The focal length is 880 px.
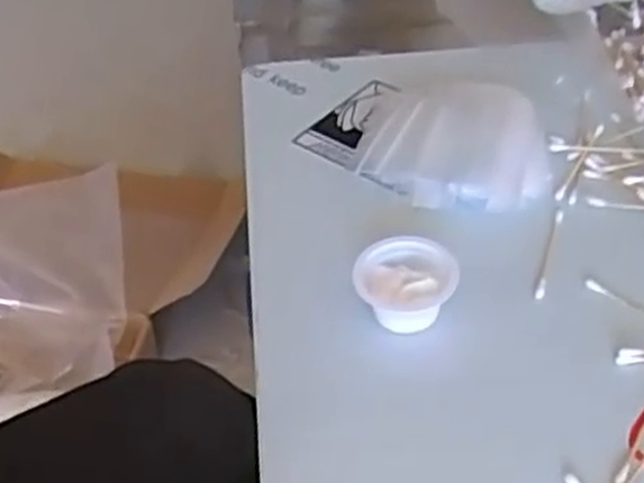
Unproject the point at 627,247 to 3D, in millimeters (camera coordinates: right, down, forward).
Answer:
(175, 3, 488)

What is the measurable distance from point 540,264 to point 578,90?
0.527ft

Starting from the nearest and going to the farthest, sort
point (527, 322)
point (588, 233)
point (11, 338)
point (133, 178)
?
point (527, 322) → point (588, 233) → point (11, 338) → point (133, 178)

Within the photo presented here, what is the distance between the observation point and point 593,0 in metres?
0.57

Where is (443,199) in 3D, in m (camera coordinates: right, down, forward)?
(0.073, -0.025, 0.519)

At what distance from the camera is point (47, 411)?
15.99 inches

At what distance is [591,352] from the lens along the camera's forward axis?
0.44 m

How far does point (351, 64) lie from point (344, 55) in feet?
0.06

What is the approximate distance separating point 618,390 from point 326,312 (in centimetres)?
15.9

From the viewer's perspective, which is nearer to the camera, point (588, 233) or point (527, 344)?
point (527, 344)

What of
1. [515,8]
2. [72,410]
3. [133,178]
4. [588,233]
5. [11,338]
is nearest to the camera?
[72,410]

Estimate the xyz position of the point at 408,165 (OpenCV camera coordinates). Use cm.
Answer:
(5.2, -4.5, 52.2)

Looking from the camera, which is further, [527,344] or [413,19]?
[413,19]

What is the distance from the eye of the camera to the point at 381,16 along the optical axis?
69.9cm

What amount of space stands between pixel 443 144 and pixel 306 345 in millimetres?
158

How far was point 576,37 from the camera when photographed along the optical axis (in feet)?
2.13

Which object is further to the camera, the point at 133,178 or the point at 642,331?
the point at 133,178

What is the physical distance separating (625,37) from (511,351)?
1.034ft

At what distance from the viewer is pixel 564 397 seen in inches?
16.57

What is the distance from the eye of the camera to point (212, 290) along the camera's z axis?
106.6 cm

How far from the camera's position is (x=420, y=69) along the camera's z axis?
0.63 metres

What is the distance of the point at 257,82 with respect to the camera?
637mm

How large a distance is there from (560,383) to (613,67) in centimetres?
27.4
